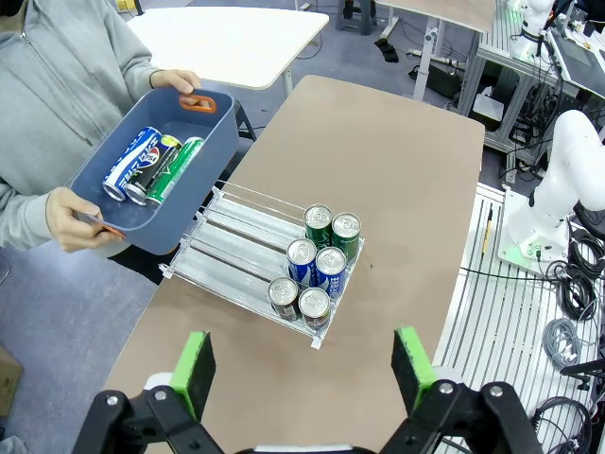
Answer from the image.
### Pick the farther one: pixel (244, 365) or pixel (417, 154). Reply in plain English.
Pixel (417, 154), by depth.

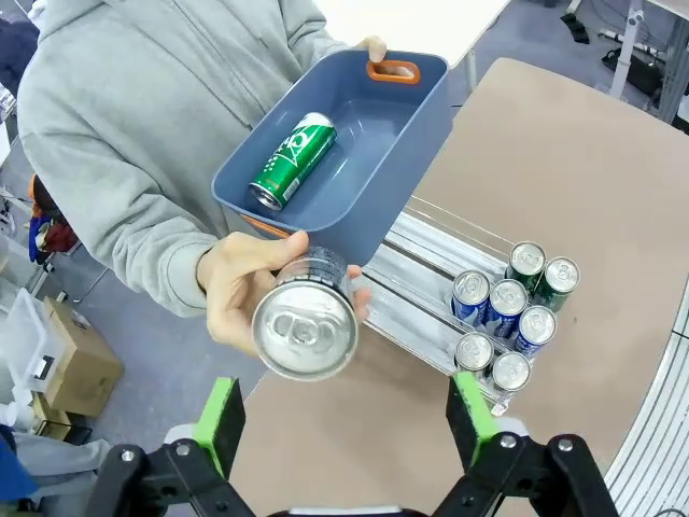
### Pick the farther one: pixel (431, 431) or pixel (148, 134). Reply in plain English.
Pixel (431, 431), by depth.

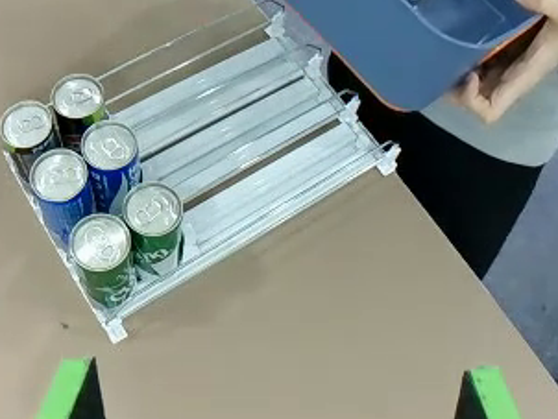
### Pick the farther one: pixel (122, 231) or pixel (185, 325). Reply in plain English.
Pixel (185, 325), by depth.

